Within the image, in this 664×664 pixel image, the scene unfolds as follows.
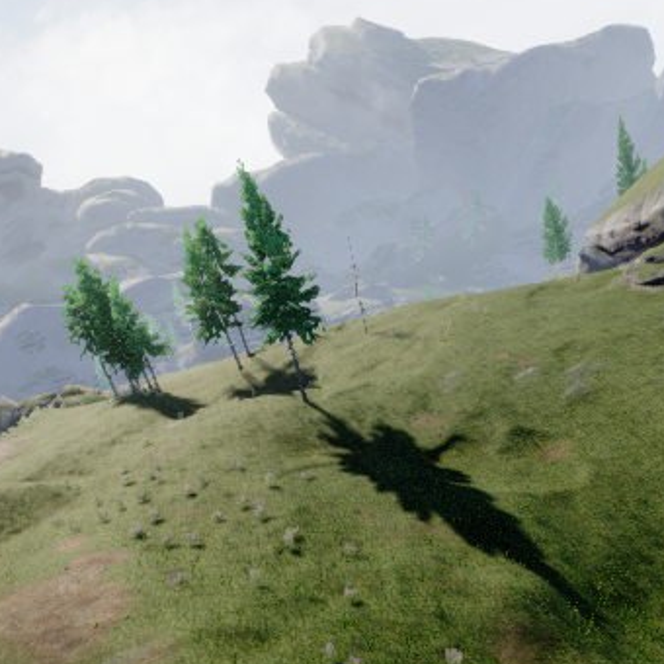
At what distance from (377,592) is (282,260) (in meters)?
24.3

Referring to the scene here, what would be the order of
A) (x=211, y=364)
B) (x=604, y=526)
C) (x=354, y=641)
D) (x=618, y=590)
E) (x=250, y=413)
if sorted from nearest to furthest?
(x=354, y=641) < (x=618, y=590) < (x=604, y=526) < (x=250, y=413) < (x=211, y=364)

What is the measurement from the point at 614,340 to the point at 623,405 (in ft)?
21.2

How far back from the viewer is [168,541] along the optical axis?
26177 millimetres

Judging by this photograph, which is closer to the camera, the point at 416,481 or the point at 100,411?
the point at 416,481

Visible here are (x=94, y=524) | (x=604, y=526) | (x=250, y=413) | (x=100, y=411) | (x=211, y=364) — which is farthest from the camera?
(x=211, y=364)

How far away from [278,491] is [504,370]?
1738 centimetres

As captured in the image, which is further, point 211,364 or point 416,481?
point 211,364

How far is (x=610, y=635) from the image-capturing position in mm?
21234

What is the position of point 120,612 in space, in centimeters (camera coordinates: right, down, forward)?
(-731, 966, 1962)

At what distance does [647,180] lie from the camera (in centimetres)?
5640

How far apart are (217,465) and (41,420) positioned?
36.5 meters

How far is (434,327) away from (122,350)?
88.5 ft

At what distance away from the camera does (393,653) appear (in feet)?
62.5

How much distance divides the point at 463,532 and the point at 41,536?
2078 centimetres

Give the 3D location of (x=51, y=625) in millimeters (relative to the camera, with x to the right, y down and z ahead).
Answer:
(-10037, 10502, 20038)

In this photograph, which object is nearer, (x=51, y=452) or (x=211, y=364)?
(x=51, y=452)

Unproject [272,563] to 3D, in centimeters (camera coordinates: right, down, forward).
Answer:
(-245, 953, 2425)

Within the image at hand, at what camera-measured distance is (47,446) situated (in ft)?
150

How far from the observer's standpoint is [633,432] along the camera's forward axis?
3179 cm

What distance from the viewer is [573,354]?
39892 millimetres

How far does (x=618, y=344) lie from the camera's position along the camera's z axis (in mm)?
38852

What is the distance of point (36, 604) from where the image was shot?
21.8m
